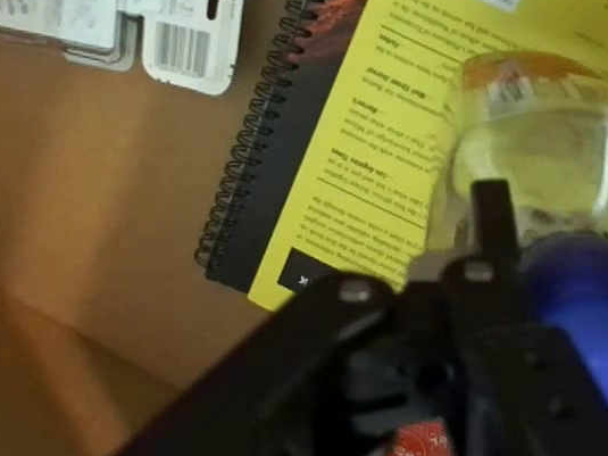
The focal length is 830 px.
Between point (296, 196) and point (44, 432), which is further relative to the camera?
point (44, 432)

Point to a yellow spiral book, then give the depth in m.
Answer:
(384, 124), 0.353 m

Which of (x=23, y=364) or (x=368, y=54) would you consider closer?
(x=368, y=54)

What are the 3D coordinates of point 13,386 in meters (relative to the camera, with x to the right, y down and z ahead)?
(-0.134, 0.073, 0.428)

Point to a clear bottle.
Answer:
[564,144]

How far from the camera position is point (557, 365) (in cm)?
9.5

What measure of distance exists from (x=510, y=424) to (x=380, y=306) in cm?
3.5

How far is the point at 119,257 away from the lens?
45.6 centimetres

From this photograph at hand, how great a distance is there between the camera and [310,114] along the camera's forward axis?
0.392 metres

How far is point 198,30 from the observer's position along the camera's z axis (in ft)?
1.250

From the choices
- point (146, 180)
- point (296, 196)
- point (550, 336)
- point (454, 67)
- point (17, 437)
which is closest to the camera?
point (550, 336)

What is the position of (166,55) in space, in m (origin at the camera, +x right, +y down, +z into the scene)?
(-0.062, -0.079, 0.390)

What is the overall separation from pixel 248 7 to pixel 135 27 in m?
0.052

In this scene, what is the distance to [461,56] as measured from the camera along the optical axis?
0.334 m

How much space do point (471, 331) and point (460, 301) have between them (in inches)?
0.46

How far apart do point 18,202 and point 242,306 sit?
128 millimetres

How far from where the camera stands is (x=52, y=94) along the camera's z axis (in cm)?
43.6

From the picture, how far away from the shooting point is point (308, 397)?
0.339ft

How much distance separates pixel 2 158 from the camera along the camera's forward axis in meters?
0.456
